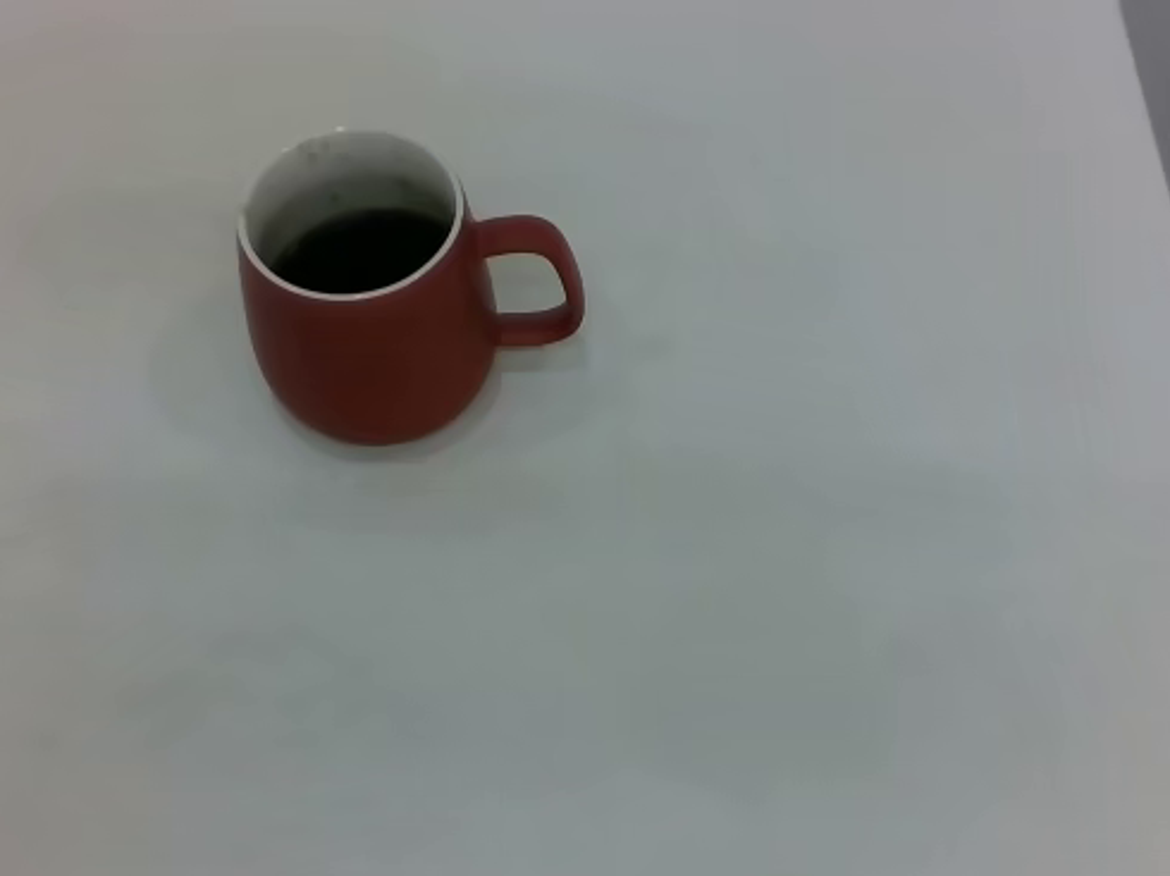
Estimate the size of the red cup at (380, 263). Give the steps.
Physical span ~ 11.3 cm
Endpoints: (296, 147), (476, 394)
Span in pixels = sqrt((476 - 296)**2 + (394 - 147)**2) = 306 px
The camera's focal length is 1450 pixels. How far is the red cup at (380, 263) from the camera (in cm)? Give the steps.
Distance = focal length * physical span / span in pixels = 1450 * 11.3 / 306 = 53.5 cm
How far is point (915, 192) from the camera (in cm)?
63.7
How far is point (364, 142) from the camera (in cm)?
54.2
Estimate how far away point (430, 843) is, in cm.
49.6
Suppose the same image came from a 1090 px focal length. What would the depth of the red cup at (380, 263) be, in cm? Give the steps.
Distance = focal length * physical span / span in pixels = 1090 * 11.3 / 306 = 40.3 cm
